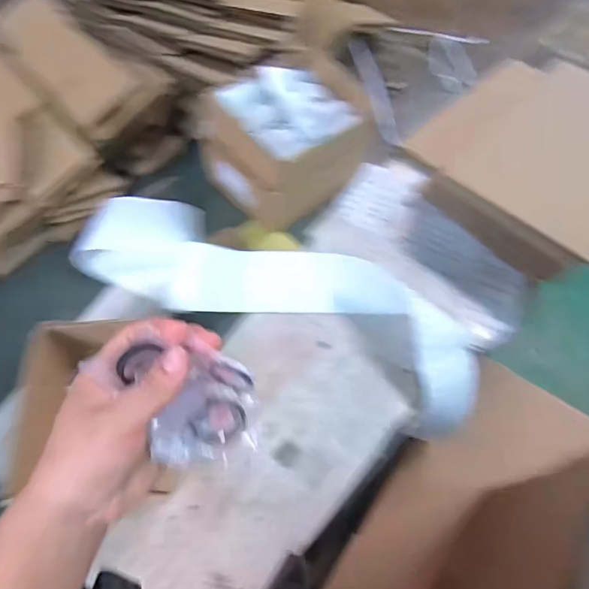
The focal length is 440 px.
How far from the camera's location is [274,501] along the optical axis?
0.50m

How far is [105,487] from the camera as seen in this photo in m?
0.24

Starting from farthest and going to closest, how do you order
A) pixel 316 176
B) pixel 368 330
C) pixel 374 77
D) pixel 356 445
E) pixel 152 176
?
1. pixel 374 77
2. pixel 152 176
3. pixel 316 176
4. pixel 368 330
5. pixel 356 445

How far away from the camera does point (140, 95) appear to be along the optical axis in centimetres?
60.7

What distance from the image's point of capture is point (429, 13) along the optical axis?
98.8cm

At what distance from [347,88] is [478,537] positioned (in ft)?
2.14

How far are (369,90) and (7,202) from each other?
0.58m

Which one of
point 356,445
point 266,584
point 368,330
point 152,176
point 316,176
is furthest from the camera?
point 152,176

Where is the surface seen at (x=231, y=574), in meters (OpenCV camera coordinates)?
(-0.066, 0.297, 0.467)

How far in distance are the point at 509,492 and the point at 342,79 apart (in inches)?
24.28

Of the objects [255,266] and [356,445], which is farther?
[255,266]

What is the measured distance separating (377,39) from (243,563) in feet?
2.72

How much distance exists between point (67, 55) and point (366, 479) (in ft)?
2.34

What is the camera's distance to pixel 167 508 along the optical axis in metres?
0.49

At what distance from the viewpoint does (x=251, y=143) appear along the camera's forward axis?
0.58m

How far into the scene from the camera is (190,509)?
489mm

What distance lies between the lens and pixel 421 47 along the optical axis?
0.81m

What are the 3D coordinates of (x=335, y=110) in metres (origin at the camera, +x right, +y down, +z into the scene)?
(0.057, -0.253, 0.614)

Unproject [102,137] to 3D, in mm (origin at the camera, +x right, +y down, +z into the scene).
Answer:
(-258, -212, 597)

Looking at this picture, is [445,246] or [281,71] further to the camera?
[445,246]

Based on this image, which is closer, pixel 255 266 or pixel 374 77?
pixel 255 266

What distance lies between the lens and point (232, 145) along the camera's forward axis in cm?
59.5

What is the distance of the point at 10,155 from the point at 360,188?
0.46 metres
